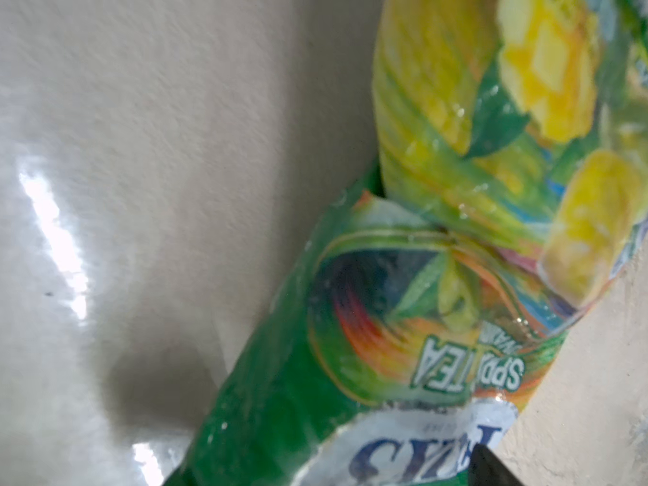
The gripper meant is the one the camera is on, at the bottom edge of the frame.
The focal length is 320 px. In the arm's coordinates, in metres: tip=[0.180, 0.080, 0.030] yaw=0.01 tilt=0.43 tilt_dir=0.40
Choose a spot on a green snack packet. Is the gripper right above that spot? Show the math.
Green snack packet: pixel (401, 323)
Spot straight below the gripper: (317, 412)
Offset right in the picture ≈ 0.002 m
Offset up in the picture ≈ 0.052 m
Picture right, in the arm's axes = (cos(yaw), sin(yaw)) = (cos(0.01), sin(0.01)) = (1.000, 0.010)
Picture up, in the arm's axes = (-sin(yaw), cos(yaw)) = (-0.010, 1.000)
Move = offset right * picture right + offset up * picture up = 0.002 * (1.000, 0.010) + 0.052 * (-0.010, 1.000) = (0.001, 0.052) m
New position = tip + move = (0.180, 0.080) + (0.001, 0.052) = (0.181, 0.132) m
Length of the move = sqrt(0.001^2 + 0.052^2) = 0.052 m
Lined up (within 0.02 m)? 0.052 >= 0.02, so no
